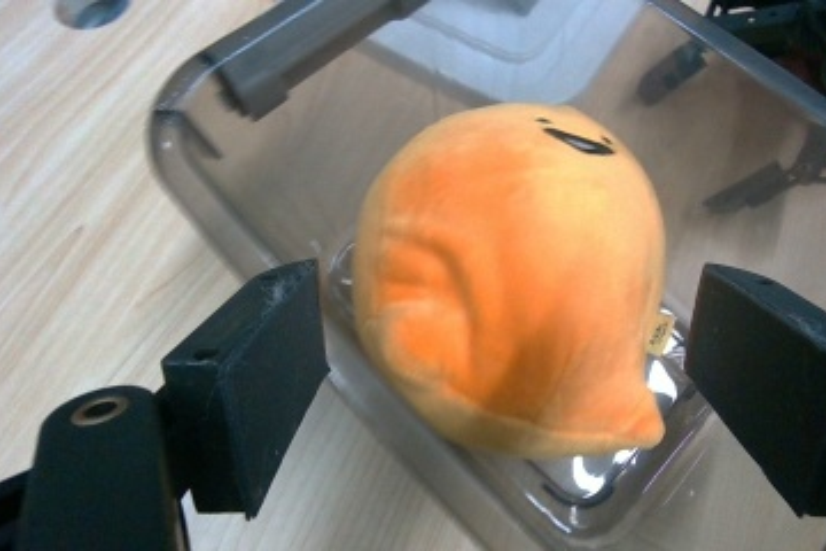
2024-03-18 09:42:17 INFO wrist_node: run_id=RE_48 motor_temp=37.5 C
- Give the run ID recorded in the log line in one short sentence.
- The run ID is RE_48.
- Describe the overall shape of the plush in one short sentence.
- It is a rounded blob with a small pointed tip at one lower corner.
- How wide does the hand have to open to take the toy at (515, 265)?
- 109 mm
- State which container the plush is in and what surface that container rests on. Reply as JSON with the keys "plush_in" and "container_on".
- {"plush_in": "clear plastic bin", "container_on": "light wood-grain surface"}
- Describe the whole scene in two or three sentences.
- A soft orange plush with a small smiling face sits in a clear plastic bin on a light wood-grain surface. Two black gripper jaws reach in from the left and right edges of the view, on either side of the plush.
